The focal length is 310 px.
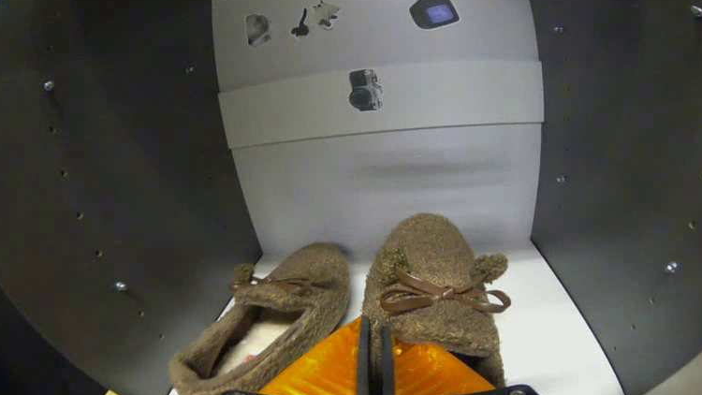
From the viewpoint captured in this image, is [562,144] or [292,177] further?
[292,177]

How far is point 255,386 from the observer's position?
127 millimetres

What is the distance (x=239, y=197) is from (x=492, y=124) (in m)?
0.283

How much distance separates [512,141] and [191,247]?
1.065ft

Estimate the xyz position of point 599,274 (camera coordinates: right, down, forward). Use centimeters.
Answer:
(18.0, 6.7, 16.4)

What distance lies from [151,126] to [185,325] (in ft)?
0.630

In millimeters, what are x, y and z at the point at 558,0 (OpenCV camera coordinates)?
(164, -186, 154)

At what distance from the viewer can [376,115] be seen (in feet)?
0.922

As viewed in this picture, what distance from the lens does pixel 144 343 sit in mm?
166

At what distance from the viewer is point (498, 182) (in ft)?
0.944

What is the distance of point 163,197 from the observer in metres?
0.219

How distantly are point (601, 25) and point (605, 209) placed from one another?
0.484 feet

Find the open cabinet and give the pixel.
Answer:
(80, 199)

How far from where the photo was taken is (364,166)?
0.304m

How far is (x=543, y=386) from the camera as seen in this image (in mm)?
136

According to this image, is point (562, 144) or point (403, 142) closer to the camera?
point (562, 144)

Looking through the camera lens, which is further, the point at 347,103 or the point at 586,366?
the point at 347,103

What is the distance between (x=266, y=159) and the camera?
1.038 ft
